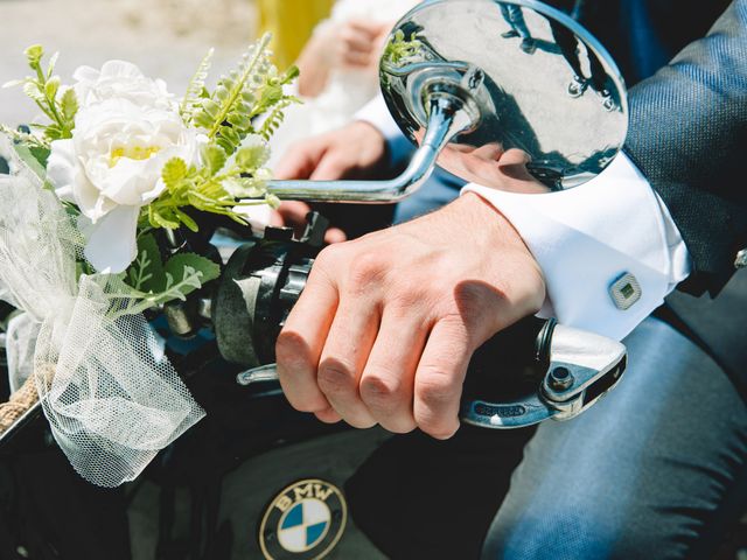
Q1. the white flower seen at (119, 161) how wide
[A] 9 cm
[B] 14 cm
[C] 6 cm
A1. [A] 9 cm

Q2. Depth check: which is nearer the camera, the white flower seen at (119, 161) or the white dress shirt cuff seen at (598, 246)?
[A] the white dress shirt cuff
[B] the white flower
A2. [B] the white flower

Q3. Does a 4 cm opening suffice to grasp the white dress shirt cuff seen at (598, 246) across its width?
[A] Yes
[B] No
A3. [B] No

Q4. How much distance separates the camera from the brake lever seen at (554, 390)?
[A] 57 cm
[B] 120 cm
A4. [A] 57 cm

